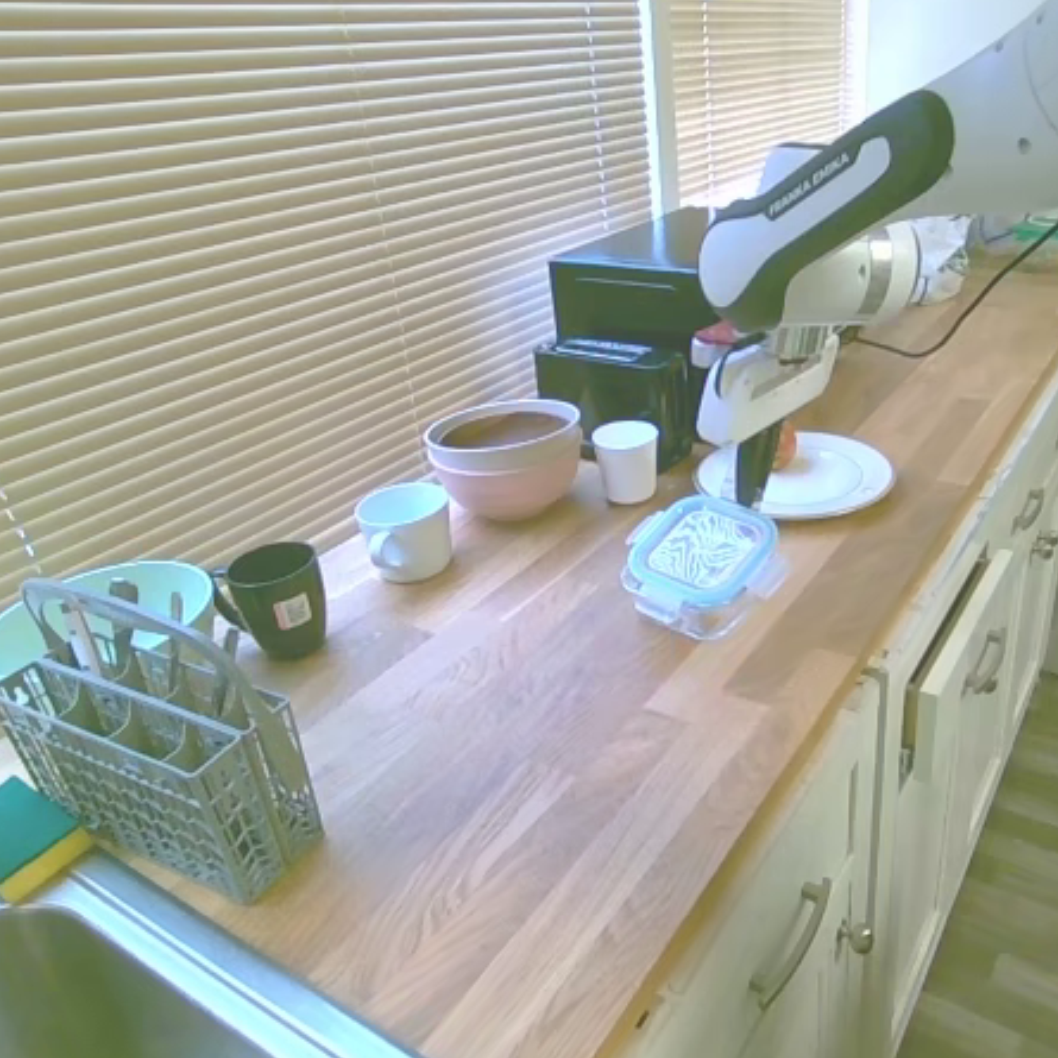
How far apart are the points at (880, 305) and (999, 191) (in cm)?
19.0
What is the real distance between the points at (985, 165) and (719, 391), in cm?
32.4
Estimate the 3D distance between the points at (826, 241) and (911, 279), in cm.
14.2
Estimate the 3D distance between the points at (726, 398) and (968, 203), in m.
0.30
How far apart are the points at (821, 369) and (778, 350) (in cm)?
11.5
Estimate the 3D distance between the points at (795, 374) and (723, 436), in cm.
11.9
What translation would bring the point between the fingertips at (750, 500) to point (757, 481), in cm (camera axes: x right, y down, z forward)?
0.5, -1.9, -3.0
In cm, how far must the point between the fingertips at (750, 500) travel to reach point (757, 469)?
4.9
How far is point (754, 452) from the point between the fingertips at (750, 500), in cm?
6.7
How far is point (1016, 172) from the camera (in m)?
0.53
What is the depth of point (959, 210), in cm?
56.8
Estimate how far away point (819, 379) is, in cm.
93.8
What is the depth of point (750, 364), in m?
0.82
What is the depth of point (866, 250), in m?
0.71
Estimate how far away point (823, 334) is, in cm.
84.2
